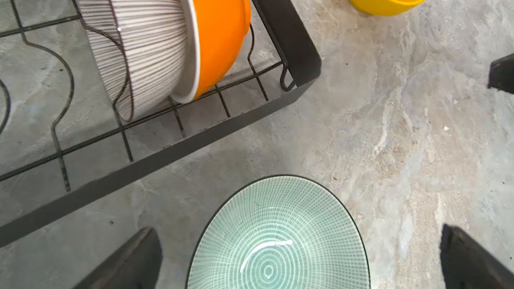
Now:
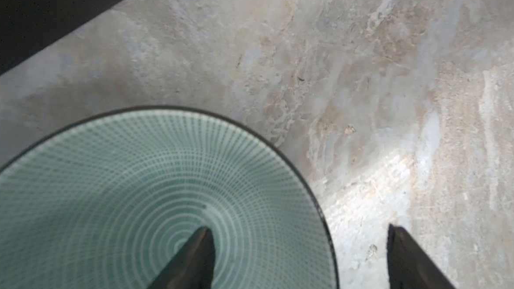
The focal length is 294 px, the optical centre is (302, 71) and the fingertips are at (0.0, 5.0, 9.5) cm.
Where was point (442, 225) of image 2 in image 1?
out of view
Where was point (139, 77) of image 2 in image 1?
[249, 161]
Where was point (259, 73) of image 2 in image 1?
[312, 170]
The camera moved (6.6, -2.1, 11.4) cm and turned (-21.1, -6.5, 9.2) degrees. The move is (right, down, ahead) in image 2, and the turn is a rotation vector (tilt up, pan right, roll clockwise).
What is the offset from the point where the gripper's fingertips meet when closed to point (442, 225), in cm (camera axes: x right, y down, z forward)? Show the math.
Same point in image 1: out of view, so can't triangulate
Depth ≈ 16.2 cm
Right of the camera ≈ 7.7 cm
Down from the camera ≈ 7.9 cm
Offset = (right, down, depth) - fingertips = (7.7, 7.9, 16.2) - (0.0, 5.0, 9.5) = (7.7, 2.9, 6.7) cm
Would closing now pinch that exact spot? no
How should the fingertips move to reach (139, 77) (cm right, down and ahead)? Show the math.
Same point in image 1: (249, 161)
Lens distortion: small
With the camera's turn undone = (249, 161) rotated by (21.1, 6.5, -9.2) degrees = (290, 54)
Disparity in x = 290 - 139 = 151 px
Pixels from centre = 290 - 302 = -12 px
Depth = (focal length × move right - pixels from centre × move ahead) / disparity = (294 × 6.6 - (-12) × 11.4) / 151 = (1940.4 - (-136.8)) / 151 = 2077.2 / 151 = 13.8 cm
Right of the camera = (x - centre x) × depth / focal length = (139 - 302) × 13.8 / 294 = -7.7 cm
Down from the camera = (y - centre y) × depth / focal length = (77 - 71) × 13.8 / 294 = 0.3 cm
Offset = (right, down, depth) - fingertips = (-7.7, 0.3, 13.8) - (0.0, 5.0, 9.5) = (-7.7, -4.7, 4.3) cm
Would closing now pinch that exact spot? no
